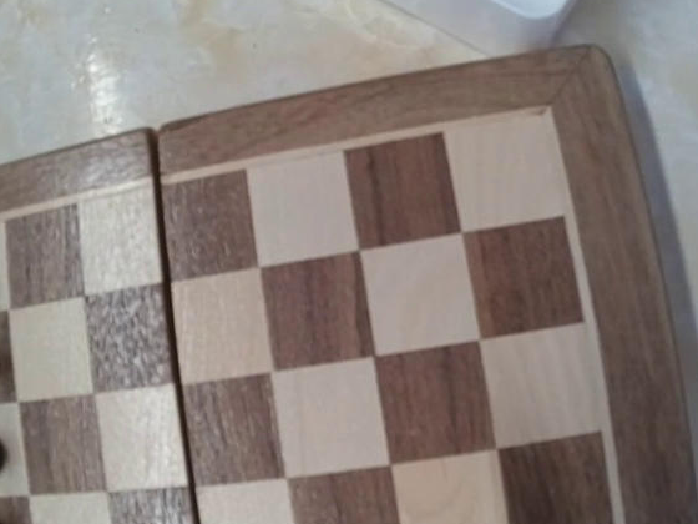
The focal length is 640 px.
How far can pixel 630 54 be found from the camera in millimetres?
206

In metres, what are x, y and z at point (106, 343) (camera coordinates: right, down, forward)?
(-0.075, 0.025, 0.188)

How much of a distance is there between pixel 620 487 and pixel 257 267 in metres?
0.121

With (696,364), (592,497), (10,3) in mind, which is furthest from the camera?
(10,3)

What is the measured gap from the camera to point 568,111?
0.593 ft

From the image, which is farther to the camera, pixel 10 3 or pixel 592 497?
pixel 10 3

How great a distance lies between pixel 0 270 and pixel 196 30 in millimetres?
113

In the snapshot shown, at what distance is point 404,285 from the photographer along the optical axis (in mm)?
180

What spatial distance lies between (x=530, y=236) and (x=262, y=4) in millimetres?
131

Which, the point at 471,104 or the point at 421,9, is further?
the point at 421,9

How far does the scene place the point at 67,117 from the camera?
23.1cm

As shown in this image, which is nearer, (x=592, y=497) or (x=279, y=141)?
(x=592, y=497)

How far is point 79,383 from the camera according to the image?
188 mm

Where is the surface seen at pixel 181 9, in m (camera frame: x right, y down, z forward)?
(-0.064, -0.097, 0.231)

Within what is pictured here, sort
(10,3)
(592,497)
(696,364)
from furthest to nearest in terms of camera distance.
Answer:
(10,3) > (696,364) > (592,497)

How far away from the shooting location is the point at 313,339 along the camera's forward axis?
18.1cm

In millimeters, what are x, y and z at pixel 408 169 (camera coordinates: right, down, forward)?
(17, -27, 184)

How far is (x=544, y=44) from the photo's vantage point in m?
0.192

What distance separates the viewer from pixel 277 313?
18.3 centimetres

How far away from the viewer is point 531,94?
0.183 metres

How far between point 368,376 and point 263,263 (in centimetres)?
4.5

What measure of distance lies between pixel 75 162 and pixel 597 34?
7.25 inches

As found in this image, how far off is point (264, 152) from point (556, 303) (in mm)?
96
